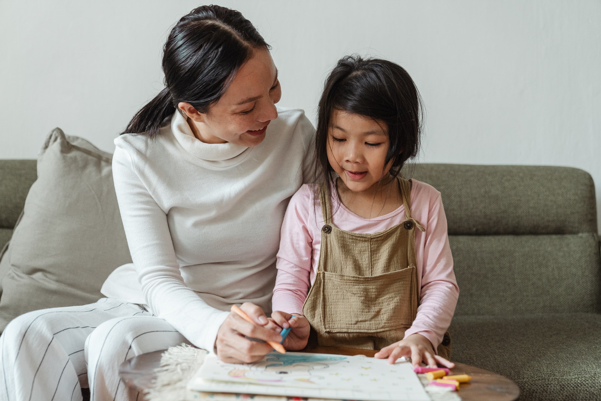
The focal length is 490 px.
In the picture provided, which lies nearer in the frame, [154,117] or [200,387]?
[200,387]

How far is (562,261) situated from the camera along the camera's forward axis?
1.61 metres

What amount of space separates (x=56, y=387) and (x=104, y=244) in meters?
0.64

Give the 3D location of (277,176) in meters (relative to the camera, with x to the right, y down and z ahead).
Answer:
(-0.05, -0.06, 1.18)

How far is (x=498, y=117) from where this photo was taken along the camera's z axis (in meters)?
1.80

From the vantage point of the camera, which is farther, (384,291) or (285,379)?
(384,291)

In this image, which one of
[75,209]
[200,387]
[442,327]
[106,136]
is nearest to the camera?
[200,387]

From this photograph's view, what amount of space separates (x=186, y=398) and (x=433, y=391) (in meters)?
0.34

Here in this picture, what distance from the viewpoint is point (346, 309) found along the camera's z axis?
3.33 feet

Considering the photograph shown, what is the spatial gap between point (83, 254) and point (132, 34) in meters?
0.82

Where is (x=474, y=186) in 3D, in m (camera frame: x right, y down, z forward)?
(0.59, -0.05, 1.65)

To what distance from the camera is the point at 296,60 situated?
5.75 feet

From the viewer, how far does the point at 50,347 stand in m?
0.85

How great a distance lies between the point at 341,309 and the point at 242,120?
17.6 inches

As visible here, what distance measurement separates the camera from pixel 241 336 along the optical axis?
0.78 m

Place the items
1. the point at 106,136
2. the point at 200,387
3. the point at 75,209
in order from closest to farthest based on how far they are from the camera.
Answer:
the point at 200,387, the point at 75,209, the point at 106,136

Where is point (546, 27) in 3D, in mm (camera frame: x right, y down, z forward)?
(900, -632, 1781)

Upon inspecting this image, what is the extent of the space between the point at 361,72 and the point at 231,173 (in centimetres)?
37

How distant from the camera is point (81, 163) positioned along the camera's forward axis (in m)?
1.48

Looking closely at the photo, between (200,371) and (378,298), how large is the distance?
1.44 feet

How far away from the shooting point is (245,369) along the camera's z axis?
736 mm

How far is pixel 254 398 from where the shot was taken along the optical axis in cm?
64

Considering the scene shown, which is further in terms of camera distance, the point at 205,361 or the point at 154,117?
the point at 154,117
